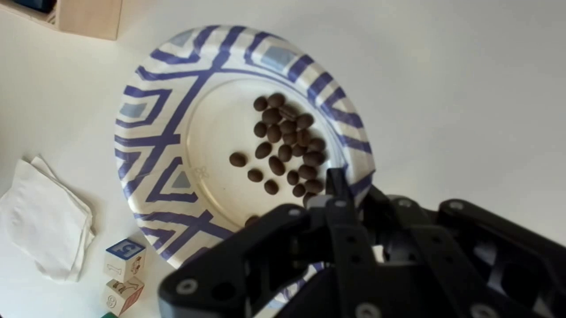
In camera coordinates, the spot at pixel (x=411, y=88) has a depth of 26.0cm.
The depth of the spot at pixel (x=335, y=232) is 10.3cm.
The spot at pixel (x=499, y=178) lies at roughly 25.6cm from the camera.
